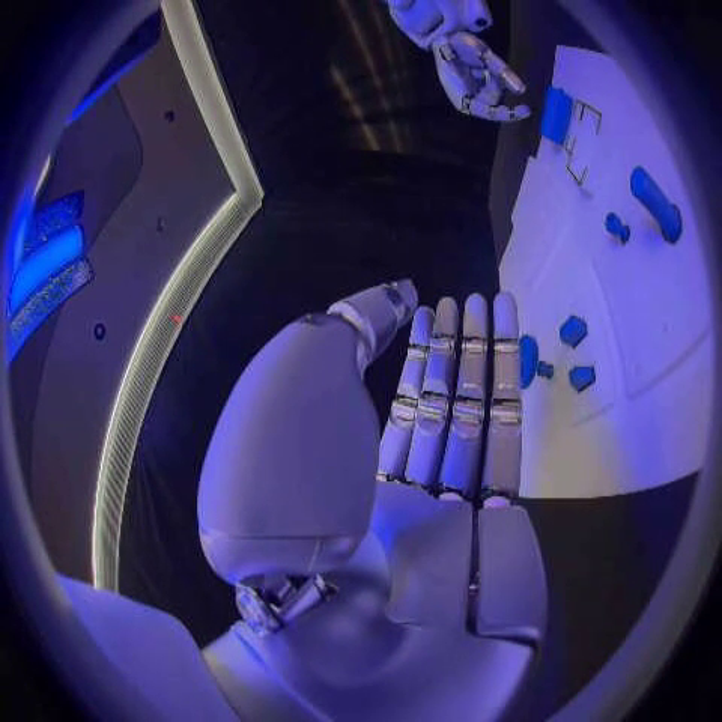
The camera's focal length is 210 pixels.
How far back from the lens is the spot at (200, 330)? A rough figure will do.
About 1.16 metres
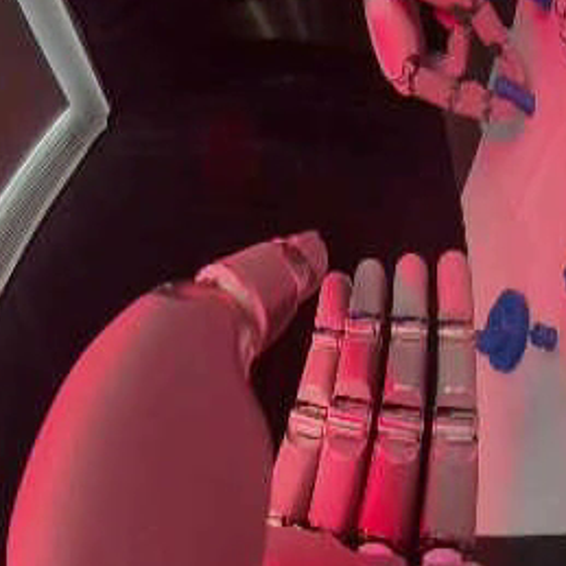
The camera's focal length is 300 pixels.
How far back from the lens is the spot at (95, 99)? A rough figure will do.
About 1.52 metres
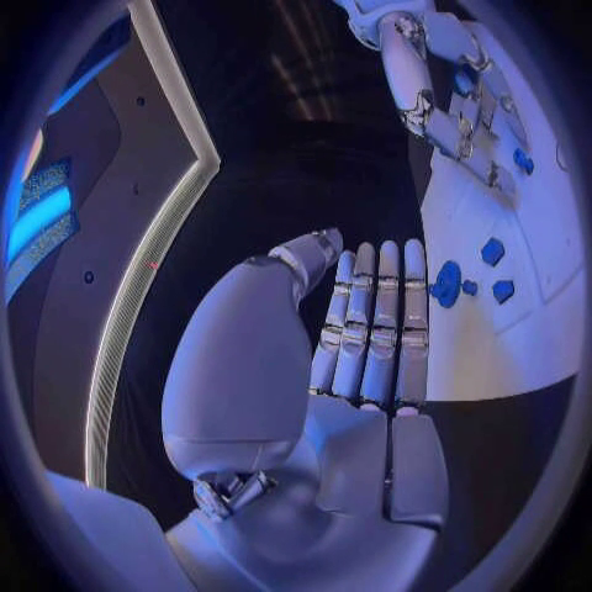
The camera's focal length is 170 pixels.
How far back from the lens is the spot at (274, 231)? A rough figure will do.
About 0.96 metres
